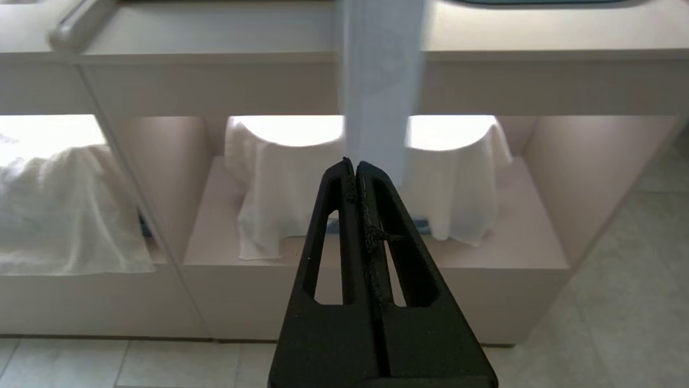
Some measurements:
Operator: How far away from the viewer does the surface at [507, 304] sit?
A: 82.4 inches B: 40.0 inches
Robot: B
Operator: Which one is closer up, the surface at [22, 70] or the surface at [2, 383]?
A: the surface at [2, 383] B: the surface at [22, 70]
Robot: B
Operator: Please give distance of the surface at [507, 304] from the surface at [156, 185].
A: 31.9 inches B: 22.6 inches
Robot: A
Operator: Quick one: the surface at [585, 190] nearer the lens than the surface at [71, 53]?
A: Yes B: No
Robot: B
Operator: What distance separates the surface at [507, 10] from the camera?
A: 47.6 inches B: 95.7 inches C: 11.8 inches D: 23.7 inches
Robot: D
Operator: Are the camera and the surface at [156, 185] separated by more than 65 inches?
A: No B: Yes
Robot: A
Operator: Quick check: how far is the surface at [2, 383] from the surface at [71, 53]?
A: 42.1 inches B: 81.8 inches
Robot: A
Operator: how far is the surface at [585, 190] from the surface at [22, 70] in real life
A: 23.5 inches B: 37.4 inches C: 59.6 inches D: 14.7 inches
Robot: B
